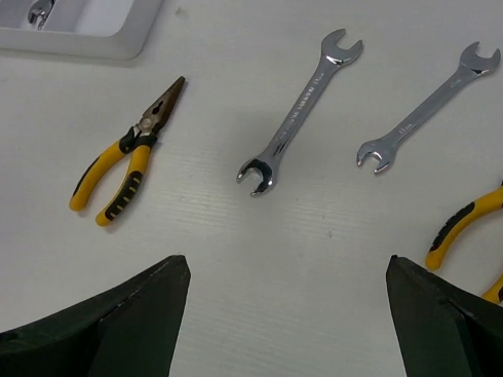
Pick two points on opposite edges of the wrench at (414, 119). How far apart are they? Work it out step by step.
True size ~ 12.8 cm
Edges: (374, 157), (481, 58)
Size in pixels = sqrt((481 - 374)**2 + (157 - 58)**2) = 146 px
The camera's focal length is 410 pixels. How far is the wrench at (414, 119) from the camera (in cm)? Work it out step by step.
Depth = focal length * true size / size in pixels = 410 * 12.8 / 146 = 35.9 cm
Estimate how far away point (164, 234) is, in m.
0.353
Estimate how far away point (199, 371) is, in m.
0.309
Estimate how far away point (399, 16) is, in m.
0.377
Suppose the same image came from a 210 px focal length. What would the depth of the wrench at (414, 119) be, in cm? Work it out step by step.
Depth = focal length * true size / size in pixels = 210 * 12.8 / 146 = 18.4 cm
